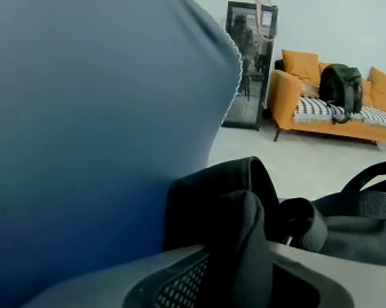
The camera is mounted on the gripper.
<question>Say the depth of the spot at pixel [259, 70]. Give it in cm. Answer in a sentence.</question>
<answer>Relative to the camera, the spot at pixel [259, 70] sits at a depth of 122.4 centimeters.</answer>
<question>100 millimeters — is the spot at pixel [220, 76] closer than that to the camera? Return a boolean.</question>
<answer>False</answer>
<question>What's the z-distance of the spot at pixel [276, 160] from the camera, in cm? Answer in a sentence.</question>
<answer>The spot at pixel [276, 160] appears at a camera distance of 109.2 centimeters.</answer>
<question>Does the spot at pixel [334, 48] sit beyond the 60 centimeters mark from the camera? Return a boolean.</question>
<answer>True</answer>
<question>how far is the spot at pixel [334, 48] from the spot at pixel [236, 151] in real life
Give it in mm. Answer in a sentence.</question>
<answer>The vector from the spot at pixel [236, 151] to the spot at pixel [334, 48] has a length of 1464 millimeters.</answer>
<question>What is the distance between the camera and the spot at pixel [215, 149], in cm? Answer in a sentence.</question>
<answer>The spot at pixel [215, 149] appears at a camera distance of 125.1 centimeters.</answer>
